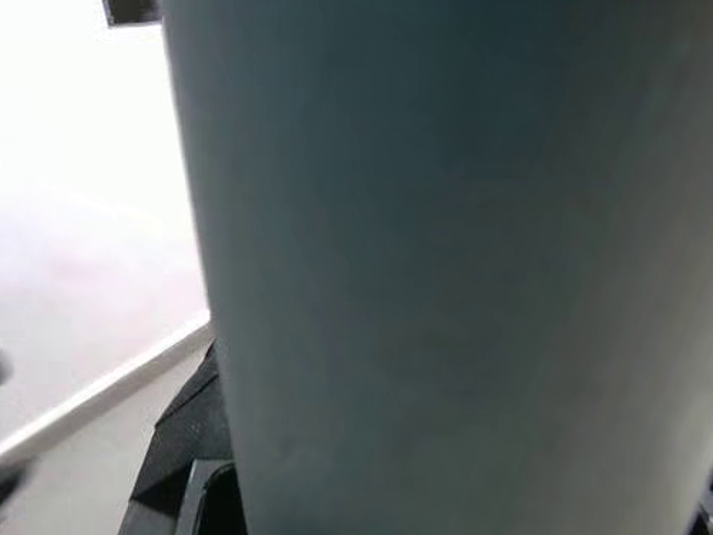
(1) what is distance of the leg near (x=458, y=249) to the camera
Give it in centimeters. Format: JSON
Solution: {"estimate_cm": 4.7}
(2) what is distance of point (x=238, y=24) to the camera
Give it in centimeters. Format: JSON
Solution: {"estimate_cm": 4.5}
(3) what is distance of point (x=473, y=78) to the camera
Give it in centimeters. Format: JSON
Solution: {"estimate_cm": 4.3}
(4) what is distance of point (x=242, y=140) to the camera
Give it in centimeters. Format: JSON
Solution: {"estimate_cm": 4.8}
(5) what is distance of point (x=653, y=152) to the camera
Give it in centimeters. Format: JSON
Solution: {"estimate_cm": 4.5}
(6) what is distance of point (x=646, y=389) to the camera
Give it in centimeters. Format: JSON
Solution: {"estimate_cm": 5.2}
(7) how far is it the leg near (x=458, y=249) to point (x=370, y=303)
Give it in centimeters. Format: JSON
Solution: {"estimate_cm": 0.9}
